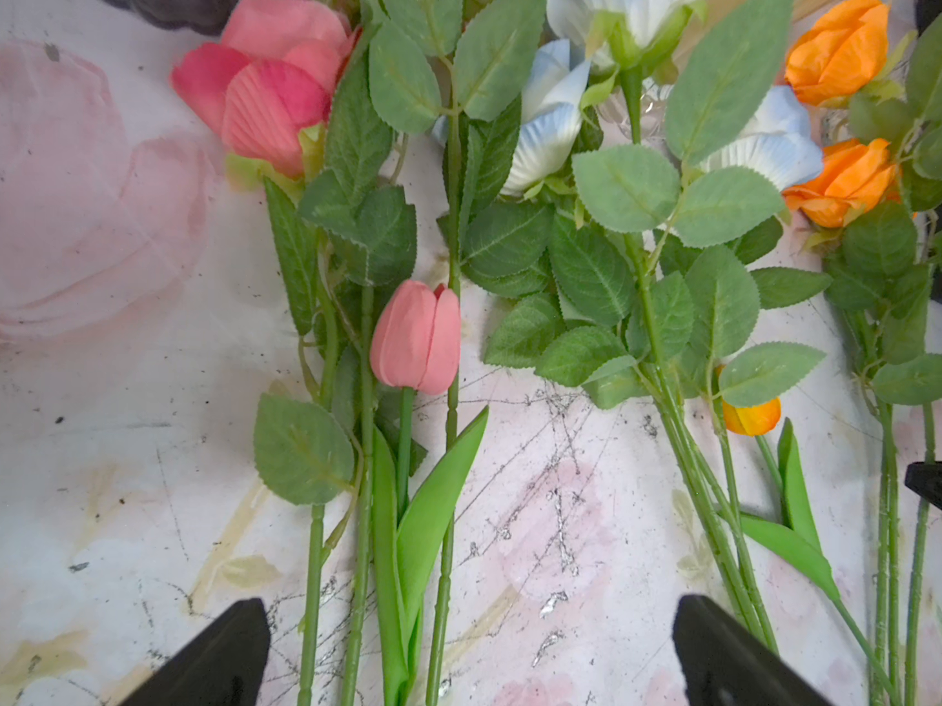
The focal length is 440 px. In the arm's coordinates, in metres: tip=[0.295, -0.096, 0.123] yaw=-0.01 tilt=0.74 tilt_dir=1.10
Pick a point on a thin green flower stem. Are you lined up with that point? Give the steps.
Thin green flower stem: at (369, 292)
Going straight down, the gripper lands at: (387, 548)
Offset right in the image ≈ -0.012 m
Offset up in the image ≈ 0.100 m
Image right, in the arm's axes = (cos(yaw), sin(yaw)) = (cos(-0.01), sin(-0.01)) = (1.000, -0.010)
Image up, in the arm's axes = (-sin(yaw), cos(yaw)) = (0.010, 1.000)
Move = offset right · image right + offset up · image up = -0.012 · (1.000, -0.010) + 0.100 · (0.010, 1.000) = (-0.011, 0.100) m
Target = tip + move = (0.295, -0.096) + (-0.011, 0.100) = (0.284, 0.004) m
Length of the move = √((-0.011)² + 0.100²) = 0.101 m
Lined up (within 0.02 m)? 0.101 ≥ 0.02, so no
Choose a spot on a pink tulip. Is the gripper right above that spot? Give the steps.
Pink tulip: at (416, 342)
Going straight down, the gripper lands at: (387, 548)
Offset right in the image ≈ 0.004 m
Offset up in the image ≈ 0.076 m
Image right, in the arm's axes = (cos(yaw), sin(yaw)) = (cos(-0.01), sin(-0.01)) = (1.000, -0.010)
Image up, in the arm's axes = (-sin(yaw), cos(yaw)) = (0.010, 1.000)
Move = offset right · image right + offset up · image up = 0.004 · (1.000, -0.010) + 0.076 · (0.010, 1.000) = (0.005, 0.076) m
Target = tip + move = (0.295, -0.096) + (0.005, 0.076) = (0.300, -0.020) m
Length of the move = √(0.005² + 0.076²) = 0.076 m
Lined up (within 0.02 m)? 0.076 ≥ 0.02, so no
